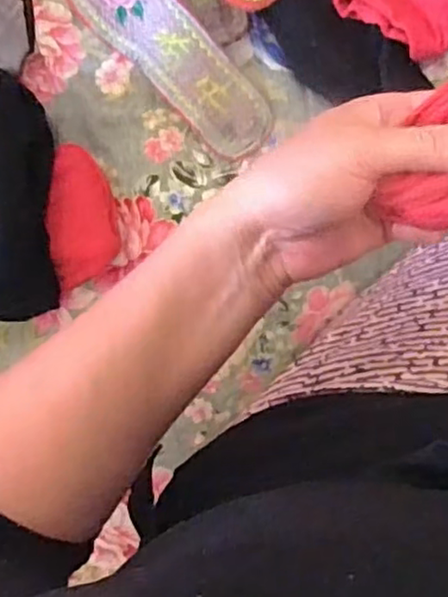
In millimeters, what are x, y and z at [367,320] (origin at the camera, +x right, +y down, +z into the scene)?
(97, 15, 434)

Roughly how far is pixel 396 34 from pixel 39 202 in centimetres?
27.6

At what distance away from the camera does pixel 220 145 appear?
48.7 centimetres

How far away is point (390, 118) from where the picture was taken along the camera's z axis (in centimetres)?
29.4

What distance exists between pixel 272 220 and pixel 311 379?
17.4 centimetres

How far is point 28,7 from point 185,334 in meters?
0.339

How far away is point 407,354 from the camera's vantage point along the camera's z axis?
0.397 meters

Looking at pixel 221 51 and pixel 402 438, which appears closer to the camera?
pixel 402 438

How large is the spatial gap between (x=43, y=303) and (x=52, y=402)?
18.7cm

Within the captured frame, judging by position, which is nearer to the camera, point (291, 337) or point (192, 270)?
point (192, 270)

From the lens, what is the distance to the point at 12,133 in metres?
0.443

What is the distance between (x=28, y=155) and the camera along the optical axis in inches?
17.94

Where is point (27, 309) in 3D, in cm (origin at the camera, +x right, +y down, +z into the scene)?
(-13.3, 0.7, 46.1)

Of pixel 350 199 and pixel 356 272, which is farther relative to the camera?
pixel 356 272

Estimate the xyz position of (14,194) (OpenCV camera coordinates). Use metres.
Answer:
(-0.139, -0.070, 0.447)

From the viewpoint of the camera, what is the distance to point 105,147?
1.644ft

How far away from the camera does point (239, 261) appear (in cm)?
29.5

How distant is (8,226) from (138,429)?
0.205 metres

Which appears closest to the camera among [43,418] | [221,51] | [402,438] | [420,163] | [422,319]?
[420,163]

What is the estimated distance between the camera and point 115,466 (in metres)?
0.305

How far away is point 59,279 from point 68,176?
2.90 inches

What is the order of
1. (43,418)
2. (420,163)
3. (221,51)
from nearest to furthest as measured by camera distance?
(420,163), (43,418), (221,51)

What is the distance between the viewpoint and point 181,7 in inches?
18.19
